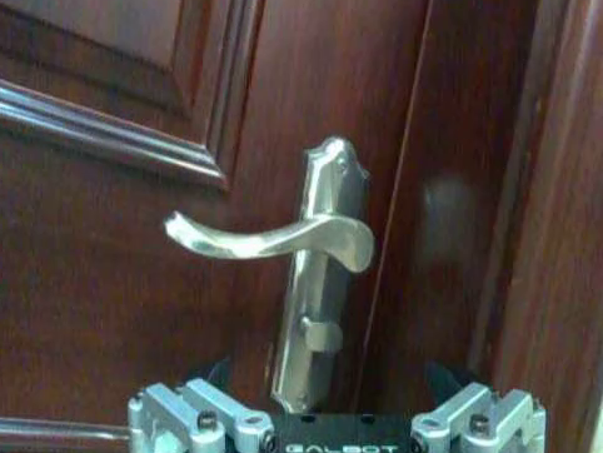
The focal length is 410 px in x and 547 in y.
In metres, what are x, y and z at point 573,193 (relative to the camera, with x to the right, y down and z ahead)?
(0.141, -0.013, 0.207)

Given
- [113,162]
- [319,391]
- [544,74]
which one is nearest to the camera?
[544,74]

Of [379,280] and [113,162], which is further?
[379,280]

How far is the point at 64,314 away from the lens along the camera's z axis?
9.87 inches

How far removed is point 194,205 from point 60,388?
0.12m

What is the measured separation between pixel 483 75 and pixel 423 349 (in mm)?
131

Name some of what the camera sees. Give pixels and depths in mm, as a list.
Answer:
- door handle (278, 235): 233 mm

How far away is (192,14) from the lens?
0.832ft

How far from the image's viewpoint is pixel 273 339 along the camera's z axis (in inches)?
11.37

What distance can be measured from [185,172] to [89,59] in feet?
0.24

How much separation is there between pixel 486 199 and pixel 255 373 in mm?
175

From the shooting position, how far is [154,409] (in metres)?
0.14

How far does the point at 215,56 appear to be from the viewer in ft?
0.85

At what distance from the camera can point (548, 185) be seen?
204 mm

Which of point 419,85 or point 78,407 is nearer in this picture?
point 78,407

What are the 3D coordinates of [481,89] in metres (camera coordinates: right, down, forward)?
(0.106, -0.061, 0.239)

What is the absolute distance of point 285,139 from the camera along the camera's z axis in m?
0.28

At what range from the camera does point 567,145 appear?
0.20 m
